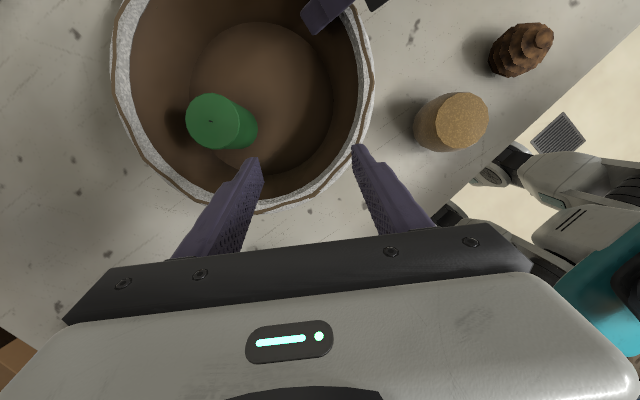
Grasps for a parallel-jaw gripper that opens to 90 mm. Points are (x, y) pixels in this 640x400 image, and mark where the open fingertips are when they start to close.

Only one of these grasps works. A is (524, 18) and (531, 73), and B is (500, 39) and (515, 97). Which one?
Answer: A

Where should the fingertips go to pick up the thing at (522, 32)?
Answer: [[512, 19], [528, 79]]

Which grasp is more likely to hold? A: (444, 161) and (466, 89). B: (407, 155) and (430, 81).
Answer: A

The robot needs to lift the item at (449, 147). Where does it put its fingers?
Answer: [[443, 85], [448, 158]]

